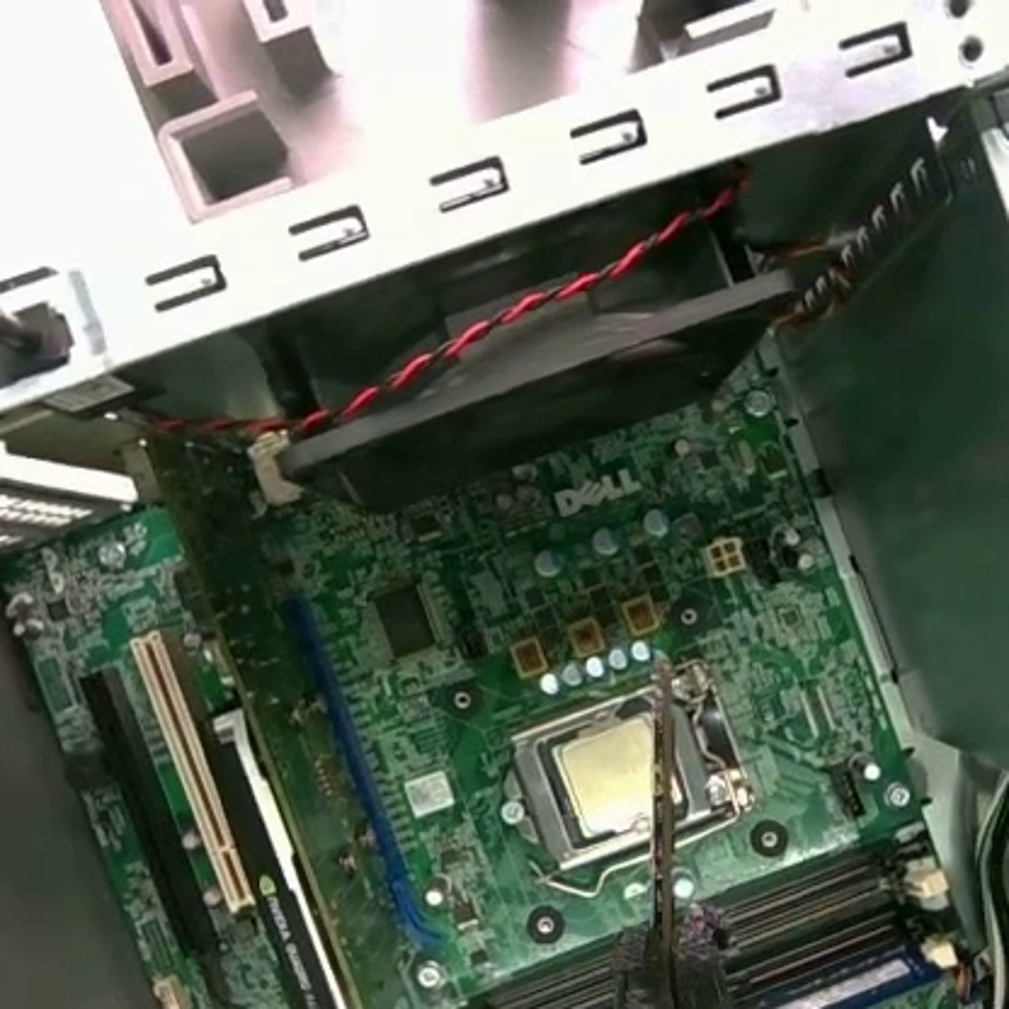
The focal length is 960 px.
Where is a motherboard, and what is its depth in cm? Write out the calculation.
Pixel: (357, 733)
Endpoints: (86, 802), (882, 696)
Apparent span = √((882 − 86)² + (802 − 696)²) = 803 px
True span ≈ 24.8 cm
Depth = focal length × true span / apparent span = 960 × 24.8 / 803 = 29.6 cm
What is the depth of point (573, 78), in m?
0.308
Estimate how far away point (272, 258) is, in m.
0.140
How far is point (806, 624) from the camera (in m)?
0.304
